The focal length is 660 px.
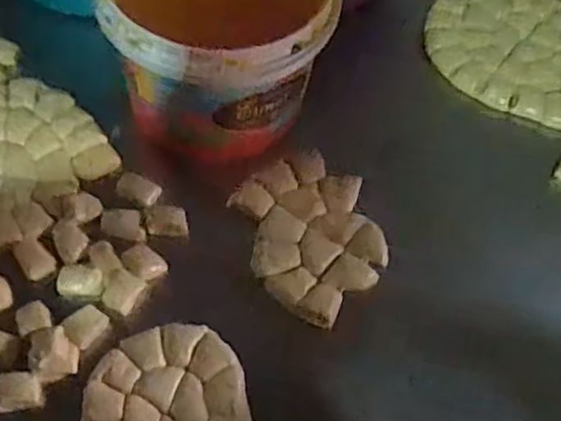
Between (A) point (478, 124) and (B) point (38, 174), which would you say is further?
(A) point (478, 124)

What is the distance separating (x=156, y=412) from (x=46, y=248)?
0.199 m

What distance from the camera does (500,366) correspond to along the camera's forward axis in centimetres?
70.8

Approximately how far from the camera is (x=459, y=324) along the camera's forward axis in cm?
73.9

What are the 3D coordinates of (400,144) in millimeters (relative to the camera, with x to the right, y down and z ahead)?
(140, -76, 790)

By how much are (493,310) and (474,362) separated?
0.062 metres

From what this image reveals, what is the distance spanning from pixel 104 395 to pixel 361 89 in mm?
468

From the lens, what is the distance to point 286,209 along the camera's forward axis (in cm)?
67.5

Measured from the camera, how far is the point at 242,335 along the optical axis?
0.741 metres

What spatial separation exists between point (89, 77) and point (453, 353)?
54.0 centimetres

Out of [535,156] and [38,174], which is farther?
[535,156]

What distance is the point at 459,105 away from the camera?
786 millimetres

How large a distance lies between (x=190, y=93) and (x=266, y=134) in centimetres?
10.3

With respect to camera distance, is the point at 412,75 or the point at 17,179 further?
the point at 412,75

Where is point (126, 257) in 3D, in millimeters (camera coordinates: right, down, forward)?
(-148, 45, 627)

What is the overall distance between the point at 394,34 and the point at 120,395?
0.530 m

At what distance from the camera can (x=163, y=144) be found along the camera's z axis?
0.718 metres

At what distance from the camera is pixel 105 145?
704 mm

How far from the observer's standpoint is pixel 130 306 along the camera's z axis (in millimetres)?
613

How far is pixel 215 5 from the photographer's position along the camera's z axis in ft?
2.396

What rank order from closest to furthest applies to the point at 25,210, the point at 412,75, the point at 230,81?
the point at 230,81
the point at 25,210
the point at 412,75

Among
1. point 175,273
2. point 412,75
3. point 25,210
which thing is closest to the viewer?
point 25,210

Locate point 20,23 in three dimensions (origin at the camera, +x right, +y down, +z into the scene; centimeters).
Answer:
(-30.0, -21.4, 76.6)
